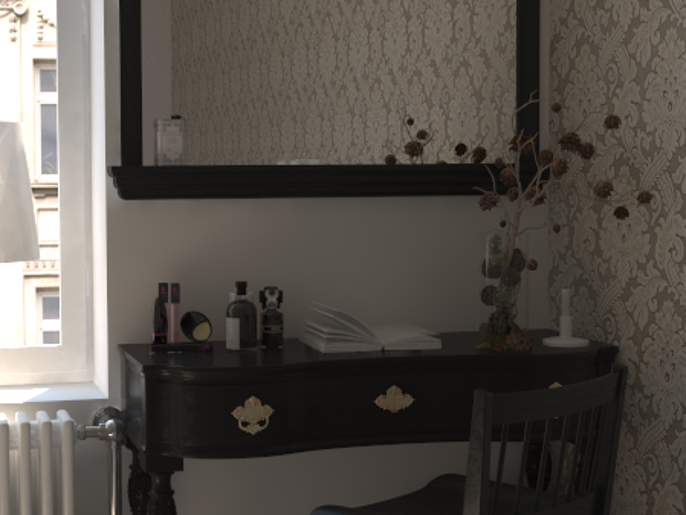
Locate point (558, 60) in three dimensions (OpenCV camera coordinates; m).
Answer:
(0.53, -0.49, 3.40)

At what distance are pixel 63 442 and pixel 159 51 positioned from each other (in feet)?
3.05

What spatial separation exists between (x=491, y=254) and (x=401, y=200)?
0.31 m

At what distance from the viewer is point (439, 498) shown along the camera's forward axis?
274cm

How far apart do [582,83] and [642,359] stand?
2.25ft

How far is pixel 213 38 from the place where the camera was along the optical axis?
317cm

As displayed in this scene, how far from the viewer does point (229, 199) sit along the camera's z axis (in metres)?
3.21

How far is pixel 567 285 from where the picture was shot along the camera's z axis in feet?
11.1

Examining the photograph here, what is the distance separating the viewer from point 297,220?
3.27 metres

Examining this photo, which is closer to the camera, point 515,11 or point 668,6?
point 668,6

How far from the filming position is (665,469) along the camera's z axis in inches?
117

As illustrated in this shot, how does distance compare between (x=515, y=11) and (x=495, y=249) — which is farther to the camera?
(x=515, y=11)

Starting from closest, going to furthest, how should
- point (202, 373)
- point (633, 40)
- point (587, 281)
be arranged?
1. point (202, 373)
2. point (633, 40)
3. point (587, 281)

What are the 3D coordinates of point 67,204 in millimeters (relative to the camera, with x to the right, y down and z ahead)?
(-688, -134, 3327)

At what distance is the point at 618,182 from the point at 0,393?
1.53m

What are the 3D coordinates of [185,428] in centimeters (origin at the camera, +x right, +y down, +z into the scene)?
(-33, 36, 281)

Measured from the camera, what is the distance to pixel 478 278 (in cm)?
319

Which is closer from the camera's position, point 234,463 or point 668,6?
point 668,6

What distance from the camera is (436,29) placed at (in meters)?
3.34

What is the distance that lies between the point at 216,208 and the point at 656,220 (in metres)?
1.00

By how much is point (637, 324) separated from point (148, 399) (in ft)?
3.61

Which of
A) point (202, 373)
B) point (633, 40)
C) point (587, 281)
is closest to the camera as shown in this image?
point (202, 373)

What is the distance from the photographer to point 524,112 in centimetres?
342
